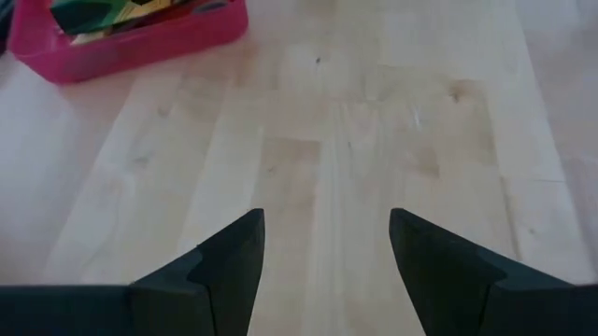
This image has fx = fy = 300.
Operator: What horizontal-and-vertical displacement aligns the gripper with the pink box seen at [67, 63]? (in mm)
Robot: 224 to the left, 54 up
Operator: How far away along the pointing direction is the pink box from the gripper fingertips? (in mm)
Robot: 193
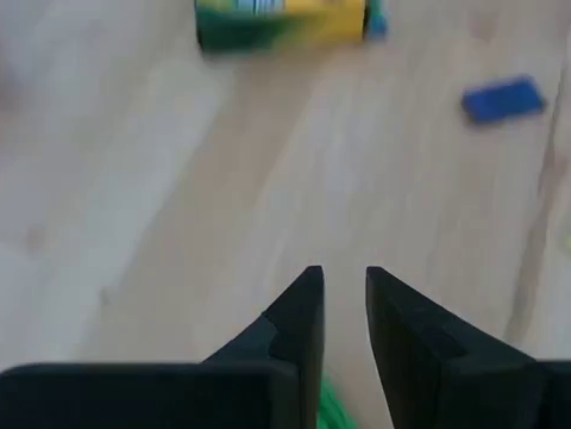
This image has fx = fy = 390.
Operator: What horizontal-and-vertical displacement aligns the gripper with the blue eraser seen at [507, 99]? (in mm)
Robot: 103 to the right, 44 up
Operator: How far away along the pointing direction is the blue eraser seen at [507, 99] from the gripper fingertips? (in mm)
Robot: 136
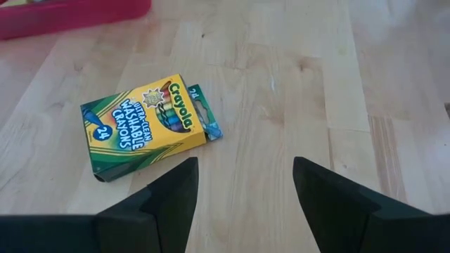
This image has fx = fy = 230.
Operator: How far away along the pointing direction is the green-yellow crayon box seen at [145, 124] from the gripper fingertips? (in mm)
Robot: 98
